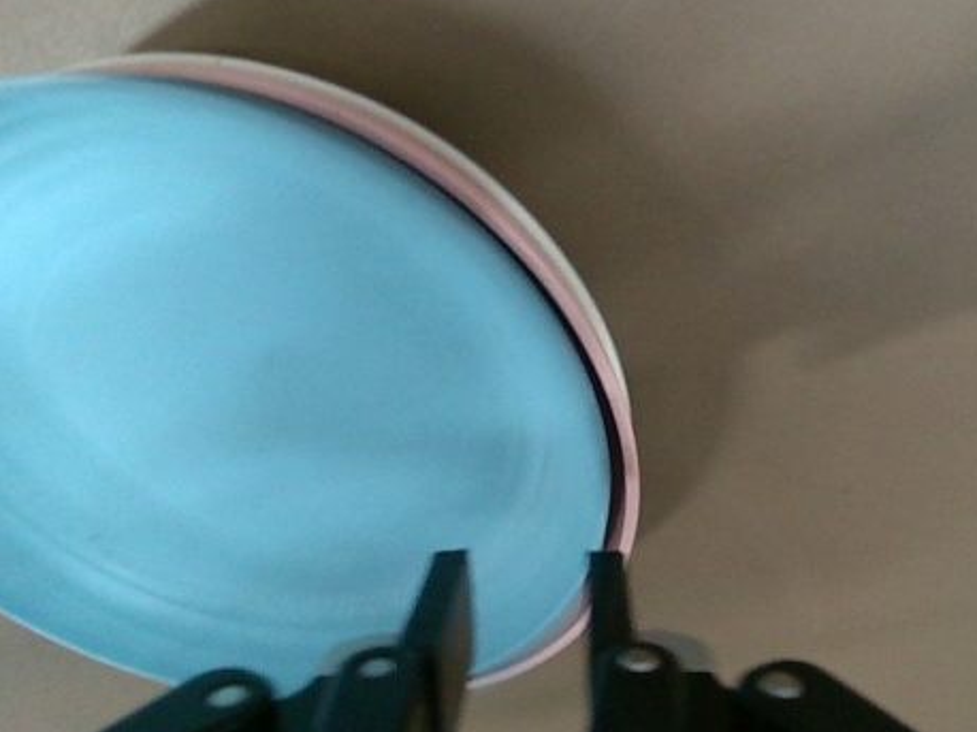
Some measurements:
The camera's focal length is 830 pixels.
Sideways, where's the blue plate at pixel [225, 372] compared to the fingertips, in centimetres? About 8.1 cm left.
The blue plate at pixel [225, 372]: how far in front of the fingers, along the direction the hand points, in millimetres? I'd say 52 mm.
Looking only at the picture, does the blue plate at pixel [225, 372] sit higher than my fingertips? Yes.
